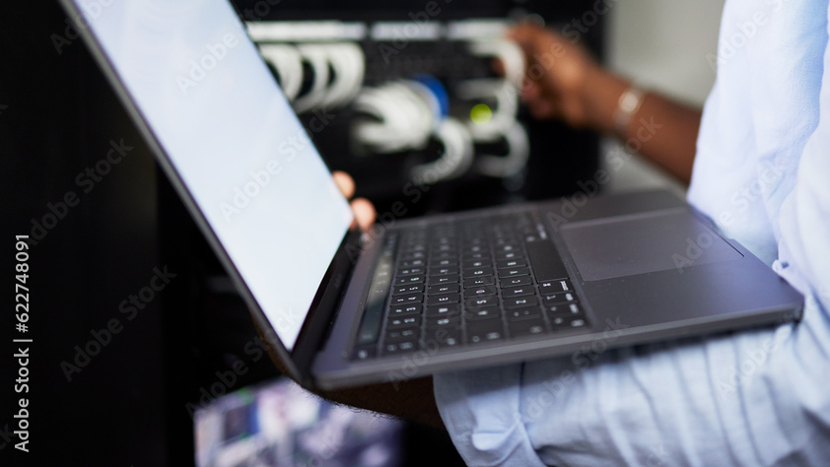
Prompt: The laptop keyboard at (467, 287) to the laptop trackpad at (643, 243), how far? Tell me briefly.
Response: Roughly 9.8 cm.

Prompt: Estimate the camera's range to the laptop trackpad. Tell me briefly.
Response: Maybe 43.1 cm.

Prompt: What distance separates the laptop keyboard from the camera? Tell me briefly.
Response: That's 39.2 cm.

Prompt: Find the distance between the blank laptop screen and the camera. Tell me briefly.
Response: Roughly 37.4 cm.

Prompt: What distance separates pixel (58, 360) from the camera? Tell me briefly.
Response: 41.5 cm from the camera.

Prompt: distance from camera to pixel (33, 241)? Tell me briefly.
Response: Depth: 40.4 cm.

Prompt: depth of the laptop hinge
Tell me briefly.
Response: 38.5 cm, roughly.

